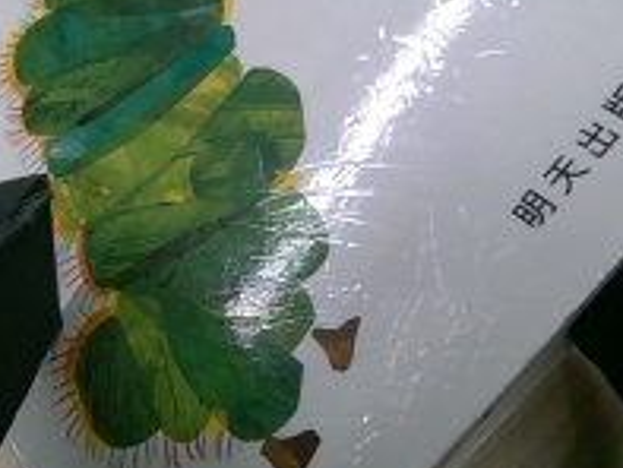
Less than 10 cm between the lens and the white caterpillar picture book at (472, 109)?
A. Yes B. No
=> A.
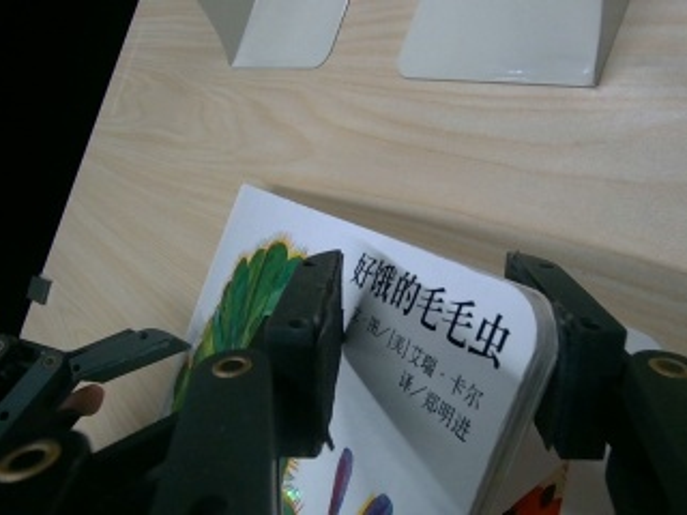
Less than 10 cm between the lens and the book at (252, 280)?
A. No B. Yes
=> A.
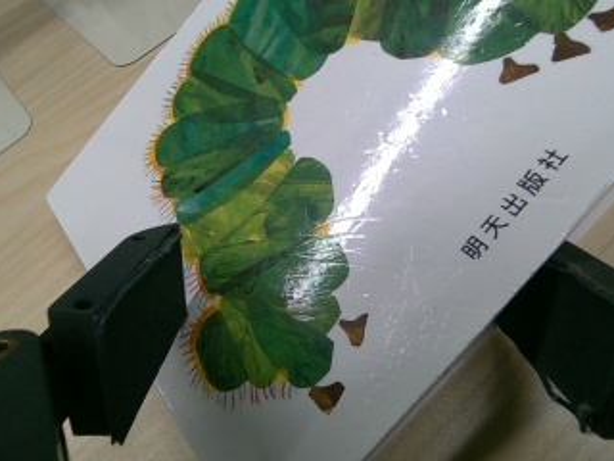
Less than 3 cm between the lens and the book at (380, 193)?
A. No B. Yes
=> A.
